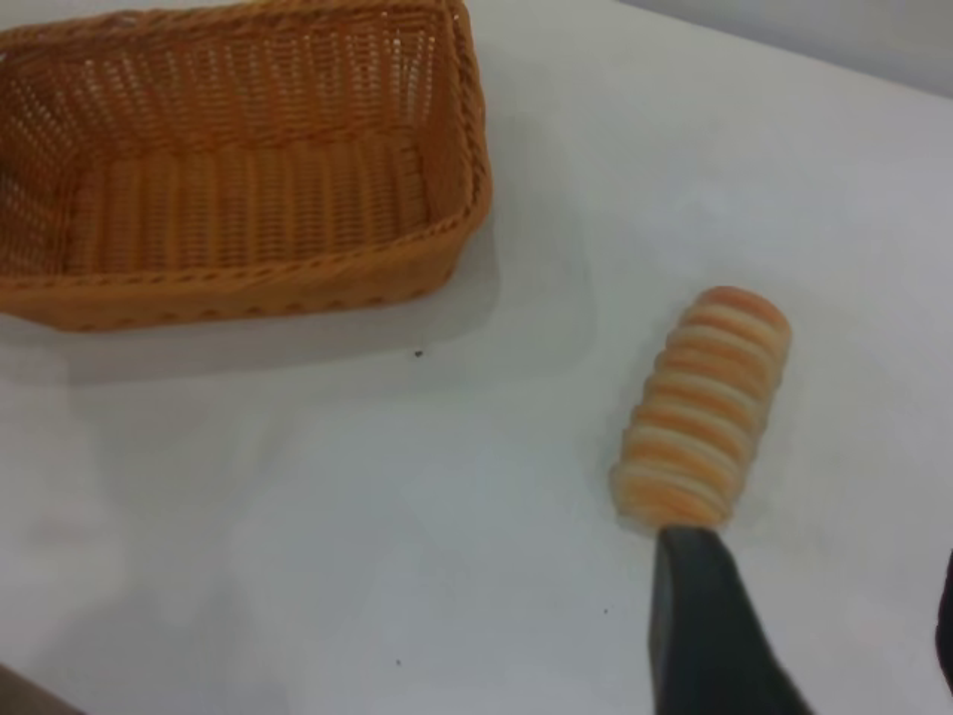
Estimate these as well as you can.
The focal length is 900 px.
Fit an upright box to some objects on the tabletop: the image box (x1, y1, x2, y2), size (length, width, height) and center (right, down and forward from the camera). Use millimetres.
1. bread loaf: [611, 287, 792, 527]; [142, 62, 40]; [120, 29, 486] mm

